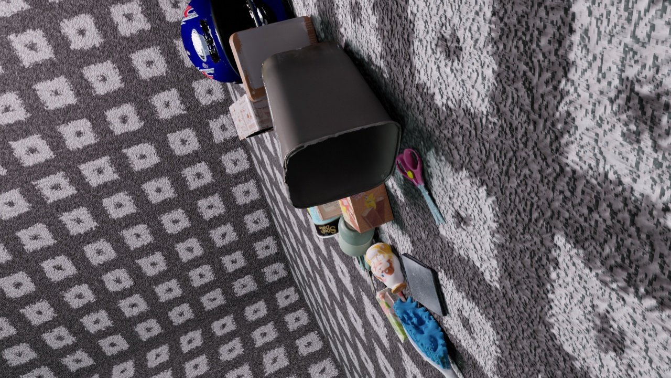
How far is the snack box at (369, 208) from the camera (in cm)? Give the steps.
Opposite edges: (343, 217), (389, 200)
Real span parallel to the image plane ≈ 10.0 cm
Apparent span = √((389 − 343)² + (217 − 200)²) = 49 px
Focal length ≈ 480 px
Depth = focal length × real span ÷ apparent span = 480 × 10.0 ÷ 49 = 98.0 cm
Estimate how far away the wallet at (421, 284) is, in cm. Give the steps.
Opposite edges: (401, 254), (445, 315)
Real span parallel to the image plane ≈ 14.4 cm
Apparent span = √((445 − 401)² + (315 − 254)²) = 75 px
Depth = focal length × real span ÷ apparent span = 480 × 14.4 ÷ 75 = 92.2 cm
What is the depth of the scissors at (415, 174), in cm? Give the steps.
Opposite edges: (398, 155), (445, 222)
Real span parallel to the image plane ≈ 12.7 cm
Apparent span = √((445 − 398)² + (222 − 155)²) = 82 px
Depth = focal length × real span ÷ apparent span = 480 × 12.7 ÷ 82 = 74.3 cm
